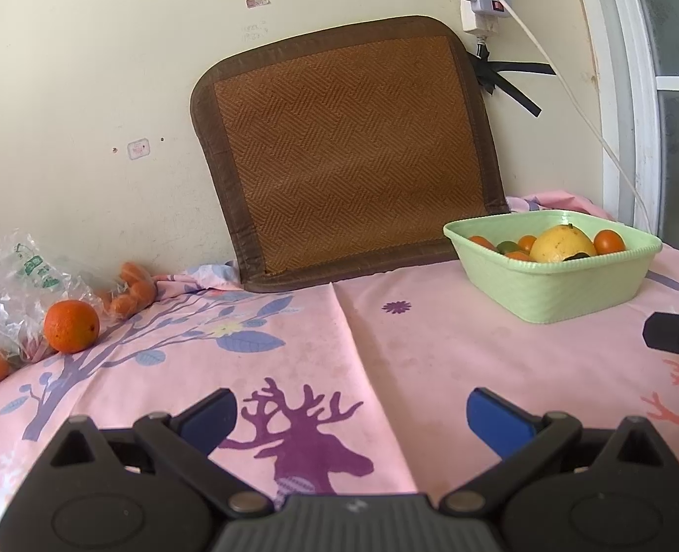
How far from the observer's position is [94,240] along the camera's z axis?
47.1 cm

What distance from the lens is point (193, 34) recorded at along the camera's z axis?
39.9 centimetres

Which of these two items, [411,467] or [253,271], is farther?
[253,271]

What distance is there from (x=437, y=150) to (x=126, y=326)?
458 millimetres

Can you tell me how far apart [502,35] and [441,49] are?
5.00 inches

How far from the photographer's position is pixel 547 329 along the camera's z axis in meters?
0.237

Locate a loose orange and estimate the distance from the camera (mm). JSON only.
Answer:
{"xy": [72, 325], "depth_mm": 327}

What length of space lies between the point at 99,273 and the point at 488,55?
26.56 inches

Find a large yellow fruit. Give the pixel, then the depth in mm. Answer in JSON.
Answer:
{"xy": [562, 242], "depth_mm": 254}

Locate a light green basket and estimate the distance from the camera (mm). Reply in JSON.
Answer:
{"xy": [573, 291], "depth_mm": 226}

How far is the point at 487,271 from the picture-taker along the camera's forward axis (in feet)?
0.922

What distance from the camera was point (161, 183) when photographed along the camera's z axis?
0.464 metres

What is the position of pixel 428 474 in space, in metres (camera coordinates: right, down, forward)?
(0.040, 0.090, 0.146)

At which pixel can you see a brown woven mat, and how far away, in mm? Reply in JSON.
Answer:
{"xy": [351, 149], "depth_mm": 464}

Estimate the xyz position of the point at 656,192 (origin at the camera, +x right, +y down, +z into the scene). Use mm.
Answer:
(503, -149, 413)

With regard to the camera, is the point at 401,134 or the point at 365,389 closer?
the point at 365,389

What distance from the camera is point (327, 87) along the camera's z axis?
434 mm

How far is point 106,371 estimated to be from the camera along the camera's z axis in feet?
0.931

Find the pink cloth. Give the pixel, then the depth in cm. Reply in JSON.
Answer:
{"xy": [397, 341], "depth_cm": 26.3}

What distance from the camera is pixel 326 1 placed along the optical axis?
406mm

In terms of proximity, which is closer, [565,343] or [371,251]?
[565,343]

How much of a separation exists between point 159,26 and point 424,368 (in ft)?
1.785
